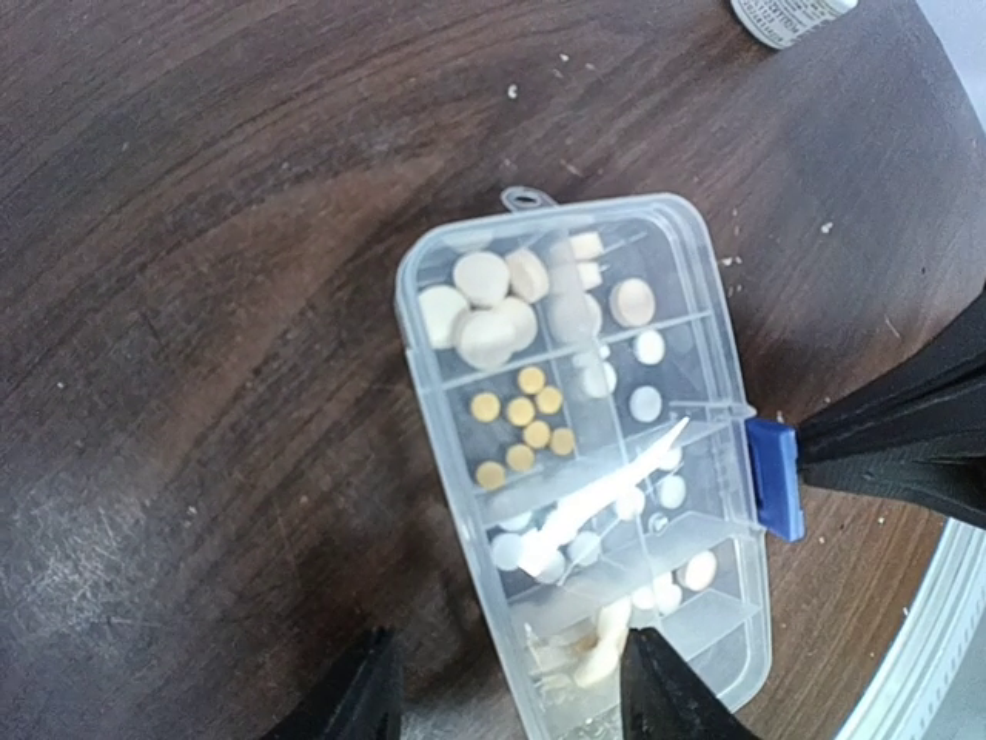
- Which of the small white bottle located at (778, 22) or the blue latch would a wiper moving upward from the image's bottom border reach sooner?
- the blue latch
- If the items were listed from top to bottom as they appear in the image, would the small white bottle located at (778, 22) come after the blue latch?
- no
